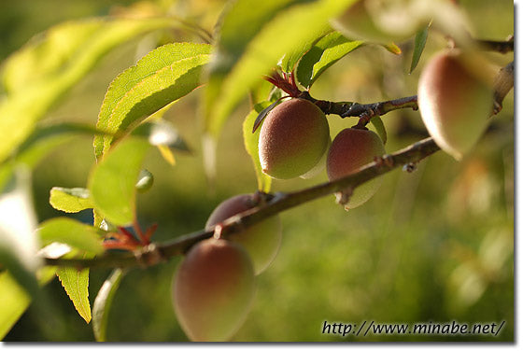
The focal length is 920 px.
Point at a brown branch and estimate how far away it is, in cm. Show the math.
Position in the image: (299, 196)
Edge pixels: (49, 263), (512, 80)
Span in the image = sqrt((512 - 49)**2 + (263 - 80)**2) = 498 px
Real span ~ 15.1 cm
Depth = focal length * real span / span in the image = 920 * 15.1 / 498 = 27.9 cm
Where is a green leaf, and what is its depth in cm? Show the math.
Position in the image: (149, 88)
Edge pixels: (94, 138), (206, 44)
Span in the image = sqrt((206 - 94)**2 + (138 - 44)**2) = 146 px
Real span ~ 5.1 cm
Depth = focal length * real span / span in the image = 920 * 5.1 / 146 = 32.1 cm
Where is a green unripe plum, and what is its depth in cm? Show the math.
Position in the image: (455, 101)
Edge pixels: (453, 50), (458, 159)
Span in the image = sqrt((458 - 453)**2 + (159 - 50)**2) = 109 px
Real span ~ 3.1 cm
Depth = focal length * real span / span in the image = 920 * 3.1 / 109 = 26.2 cm
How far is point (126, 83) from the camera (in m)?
0.320
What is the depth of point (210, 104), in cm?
23.1
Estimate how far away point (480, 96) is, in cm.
26.2
